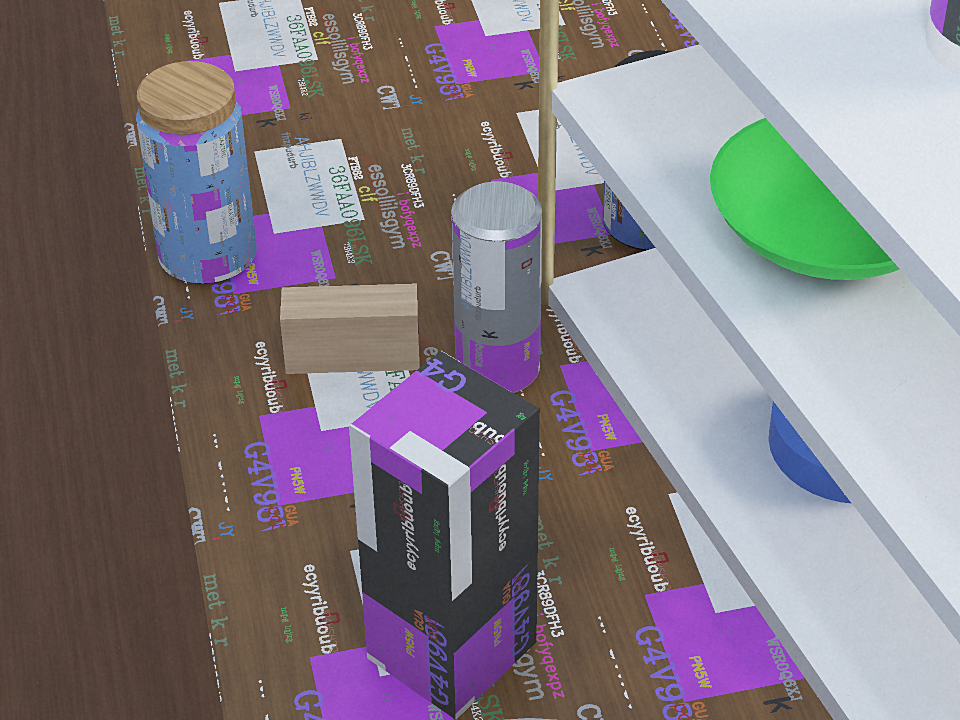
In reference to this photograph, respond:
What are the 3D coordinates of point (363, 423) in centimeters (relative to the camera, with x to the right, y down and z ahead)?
(-5.7, 3.1, 98.8)

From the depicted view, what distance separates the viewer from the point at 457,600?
1.021 metres

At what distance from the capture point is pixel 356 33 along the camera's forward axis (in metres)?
1.546

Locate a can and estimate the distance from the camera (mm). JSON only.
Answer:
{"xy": [498, 282], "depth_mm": 1193}

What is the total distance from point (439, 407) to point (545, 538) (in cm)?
20.8

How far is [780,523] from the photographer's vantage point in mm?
1164

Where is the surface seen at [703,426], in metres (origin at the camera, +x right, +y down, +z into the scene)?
(0.134, 0.040, 1.220)

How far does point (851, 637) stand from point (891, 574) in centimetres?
5.2

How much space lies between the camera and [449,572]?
1.003m

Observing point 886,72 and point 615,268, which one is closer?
point 886,72

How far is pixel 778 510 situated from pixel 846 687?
0.128 metres

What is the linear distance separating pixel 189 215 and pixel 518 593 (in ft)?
1.209

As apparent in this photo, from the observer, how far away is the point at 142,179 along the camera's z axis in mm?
1421

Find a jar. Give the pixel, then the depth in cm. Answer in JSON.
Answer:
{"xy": [196, 172], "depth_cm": 126.9}

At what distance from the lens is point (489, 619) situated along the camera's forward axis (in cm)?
106.2

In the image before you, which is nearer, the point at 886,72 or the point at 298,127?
the point at 886,72

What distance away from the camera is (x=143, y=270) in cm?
247.3

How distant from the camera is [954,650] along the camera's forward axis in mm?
1097

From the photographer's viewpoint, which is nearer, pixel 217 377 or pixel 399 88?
pixel 217 377
